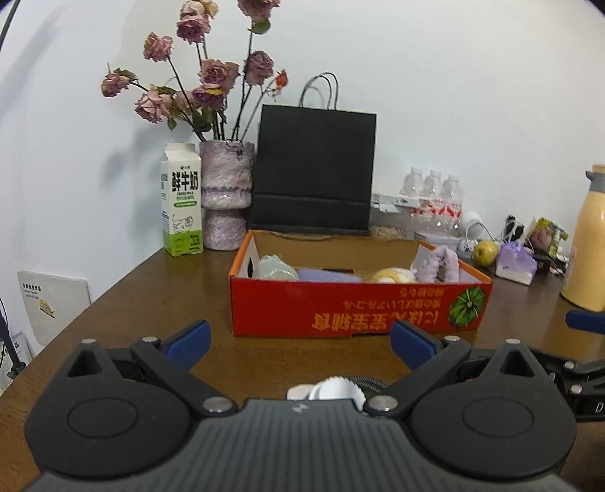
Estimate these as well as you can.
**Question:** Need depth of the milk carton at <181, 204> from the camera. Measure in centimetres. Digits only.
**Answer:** 53.5

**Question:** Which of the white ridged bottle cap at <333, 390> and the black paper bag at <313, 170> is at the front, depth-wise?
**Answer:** white ridged bottle cap

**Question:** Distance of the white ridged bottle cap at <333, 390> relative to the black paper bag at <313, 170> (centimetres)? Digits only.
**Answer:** 49.2

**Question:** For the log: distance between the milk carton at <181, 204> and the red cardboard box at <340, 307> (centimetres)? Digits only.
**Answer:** 40.5

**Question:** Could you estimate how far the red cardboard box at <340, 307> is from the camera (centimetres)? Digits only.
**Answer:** 29.3

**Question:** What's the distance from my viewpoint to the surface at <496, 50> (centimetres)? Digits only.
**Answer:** 59.8

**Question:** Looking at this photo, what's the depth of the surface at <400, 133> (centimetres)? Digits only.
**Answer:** 67.8

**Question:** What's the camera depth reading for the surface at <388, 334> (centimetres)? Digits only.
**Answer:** 31.8

